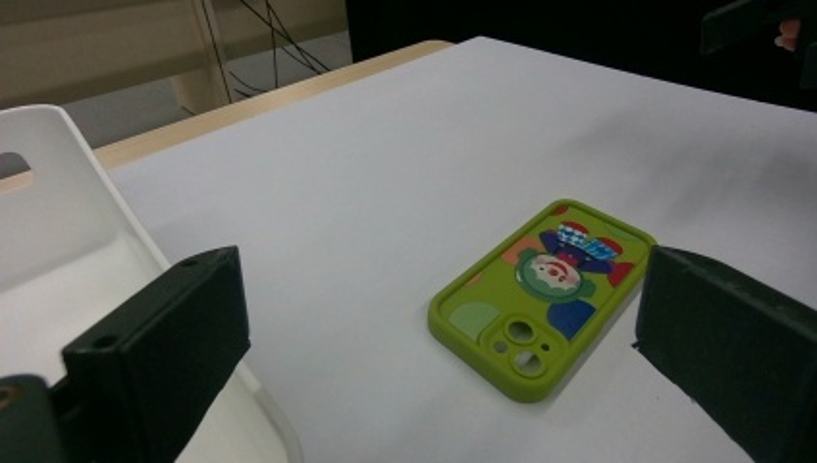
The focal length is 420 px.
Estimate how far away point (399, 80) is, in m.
0.52
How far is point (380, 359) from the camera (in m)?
0.21
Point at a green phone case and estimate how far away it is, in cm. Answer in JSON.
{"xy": [521, 313], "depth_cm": 22.5}
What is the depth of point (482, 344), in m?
0.21
